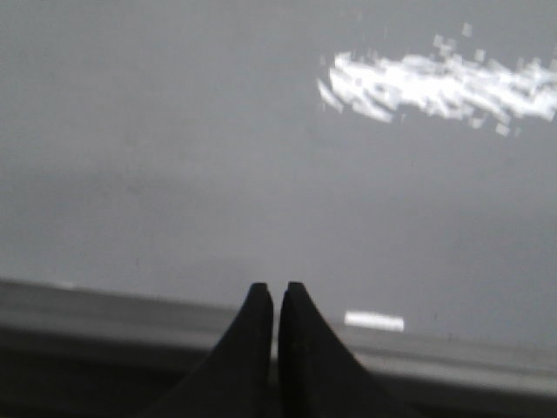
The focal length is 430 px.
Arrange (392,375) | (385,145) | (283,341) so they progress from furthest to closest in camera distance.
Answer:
(385,145) → (392,375) → (283,341)

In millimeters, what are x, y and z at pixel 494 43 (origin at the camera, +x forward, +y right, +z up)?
(197, 98, 67)

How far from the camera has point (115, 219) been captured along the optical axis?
0.606 feet

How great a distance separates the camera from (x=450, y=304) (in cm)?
17.6

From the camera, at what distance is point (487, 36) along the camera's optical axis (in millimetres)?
197

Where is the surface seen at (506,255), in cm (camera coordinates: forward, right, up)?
(17.9, 9.4, -2.6)

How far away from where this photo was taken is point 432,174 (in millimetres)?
186

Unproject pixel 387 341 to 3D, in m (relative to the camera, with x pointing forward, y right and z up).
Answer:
(0.174, 0.044, -0.060)

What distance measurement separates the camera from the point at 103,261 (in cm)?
18.2

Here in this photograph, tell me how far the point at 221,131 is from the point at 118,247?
6.7cm

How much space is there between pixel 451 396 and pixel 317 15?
172 mm

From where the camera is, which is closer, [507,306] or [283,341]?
[283,341]

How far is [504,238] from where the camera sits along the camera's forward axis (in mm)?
180

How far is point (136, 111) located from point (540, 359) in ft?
0.649

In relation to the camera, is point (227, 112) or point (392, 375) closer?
point (392, 375)

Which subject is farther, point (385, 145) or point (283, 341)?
point (385, 145)

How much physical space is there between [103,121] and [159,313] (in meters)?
0.088

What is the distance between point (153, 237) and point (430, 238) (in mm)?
117

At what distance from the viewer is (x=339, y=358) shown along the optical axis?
0.255 feet

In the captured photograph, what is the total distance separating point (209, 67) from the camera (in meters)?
0.197

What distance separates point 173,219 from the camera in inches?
7.26

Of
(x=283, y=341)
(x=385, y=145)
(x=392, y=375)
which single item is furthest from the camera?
(x=385, y=145)

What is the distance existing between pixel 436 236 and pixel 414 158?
34 mm
